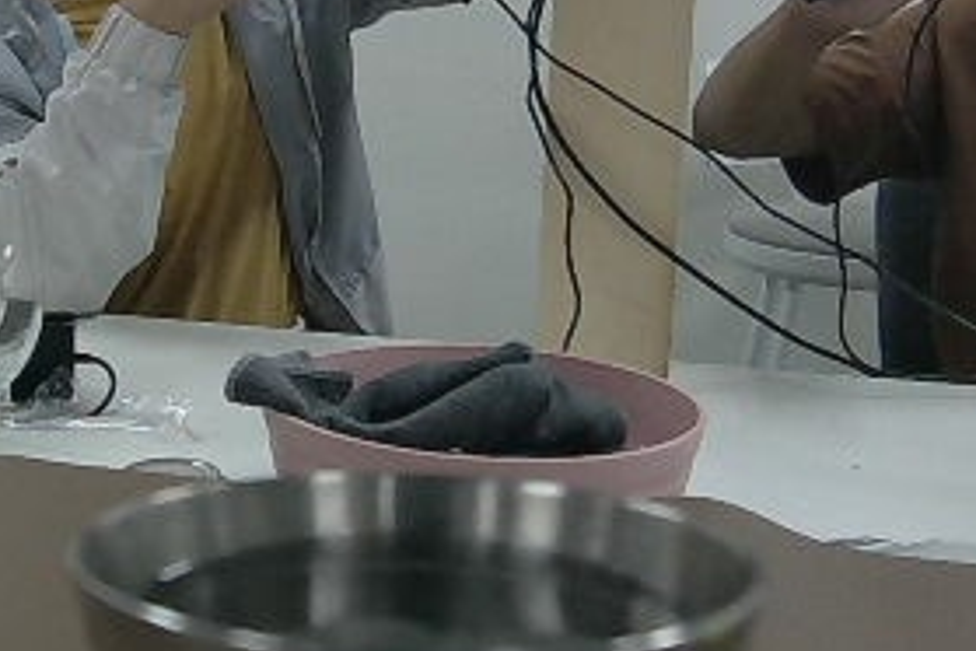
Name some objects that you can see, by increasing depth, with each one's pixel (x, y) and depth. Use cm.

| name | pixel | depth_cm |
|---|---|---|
| dark gray cloth | [505, 400] | 70.5 |
| pink bowl | [666, 421] | 73.3 |

